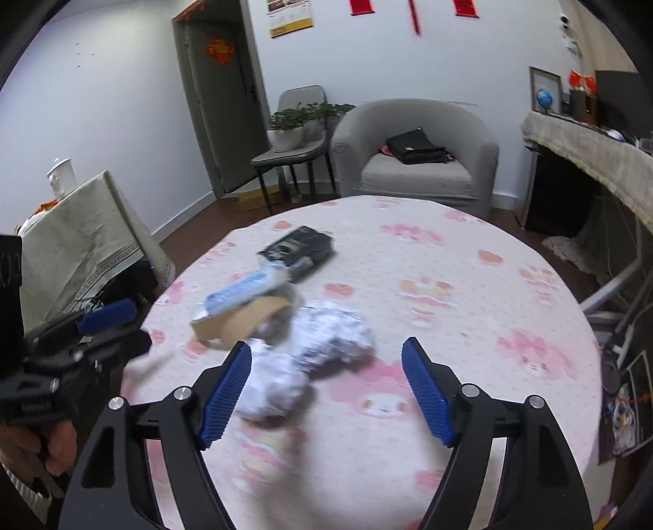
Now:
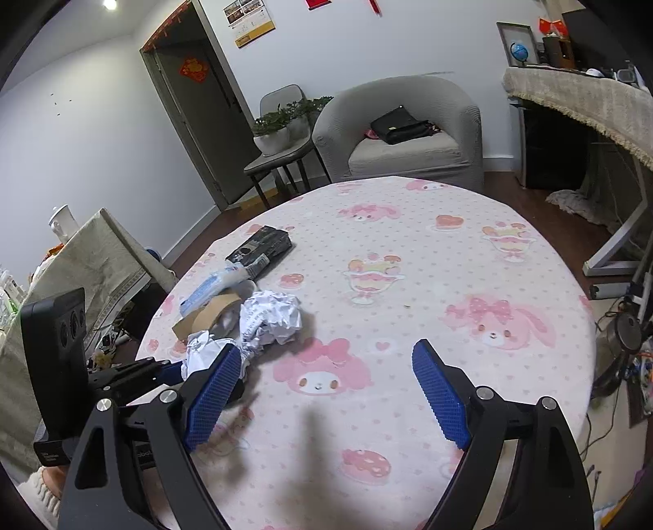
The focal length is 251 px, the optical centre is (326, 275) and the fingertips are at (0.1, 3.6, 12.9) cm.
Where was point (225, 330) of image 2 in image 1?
[261, 335]
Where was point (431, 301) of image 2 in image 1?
[484, 332]
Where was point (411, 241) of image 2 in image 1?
[459, 271]
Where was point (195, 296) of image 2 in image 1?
[231, 292]
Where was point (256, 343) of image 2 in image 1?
[319, 359]
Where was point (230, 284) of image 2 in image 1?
[277, 286]
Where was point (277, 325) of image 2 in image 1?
[352, 343]
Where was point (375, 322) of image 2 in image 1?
[436, 347]
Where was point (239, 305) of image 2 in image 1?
[291, 312]
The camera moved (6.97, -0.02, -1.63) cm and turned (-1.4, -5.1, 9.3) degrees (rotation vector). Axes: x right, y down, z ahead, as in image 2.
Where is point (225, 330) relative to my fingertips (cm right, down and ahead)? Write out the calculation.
In image 1: (261, 335)
Lens distortion: too large to triangulate
Depth ≈ 22.0 cm
Right of the camera ≈ -9.5 cm
Down from the camera ≈ 5.2 cm
Offset = (right, down, depth) - fingertips = (-9.5, 5.2, 22.0) - (0.1, 3.6, 12.9) = (-9.6, 1.6, 9.1) cm
If I closed now, would that point be between the fingertips? no
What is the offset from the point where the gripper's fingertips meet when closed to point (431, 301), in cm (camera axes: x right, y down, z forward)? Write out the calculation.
In image 1: (484, 332)
Lens distortion: too large to triangulate
Depth ≈ 17.5 cm
Right of the camera ≈ 7.9 cm
Down from the camera ≈ 2.0 cm
Offset = (right, down, depth) - fingertips = (7.9, 2.0, 17.5) - (0.1, 3.6, 12.9) = (7.8, -1.6, 4.6) cm
If I closed now, would that point be between the fingertips? no
